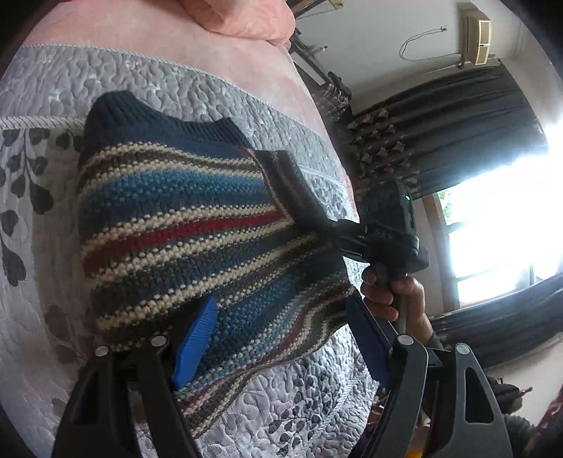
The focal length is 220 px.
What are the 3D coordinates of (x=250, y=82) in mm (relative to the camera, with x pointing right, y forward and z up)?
(-66, 370, 333)

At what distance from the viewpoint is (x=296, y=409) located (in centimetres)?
22.9

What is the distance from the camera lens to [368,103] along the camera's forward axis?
189.5 cm

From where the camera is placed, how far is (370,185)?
2.057 meters

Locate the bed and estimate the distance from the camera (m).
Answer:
[175, 81], 0.215 m

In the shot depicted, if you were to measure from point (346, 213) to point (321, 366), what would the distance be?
39.7cm

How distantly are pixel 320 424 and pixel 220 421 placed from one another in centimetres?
21.6

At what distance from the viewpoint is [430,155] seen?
1.645 meters

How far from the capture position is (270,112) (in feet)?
1.288

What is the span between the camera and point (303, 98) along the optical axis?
0.627 meters

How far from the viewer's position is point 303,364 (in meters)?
0.267

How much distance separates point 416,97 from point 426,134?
431 millimetres

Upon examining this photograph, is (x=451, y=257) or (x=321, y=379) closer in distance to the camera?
(x=321, y=379)

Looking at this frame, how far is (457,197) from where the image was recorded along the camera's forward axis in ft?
5.514

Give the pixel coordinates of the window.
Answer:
(499, 225)

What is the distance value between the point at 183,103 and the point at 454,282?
99.32 inches

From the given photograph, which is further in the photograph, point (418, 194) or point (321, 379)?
point (418, 194)

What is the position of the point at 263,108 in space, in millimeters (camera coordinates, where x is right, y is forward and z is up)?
(-36, 374, 261)
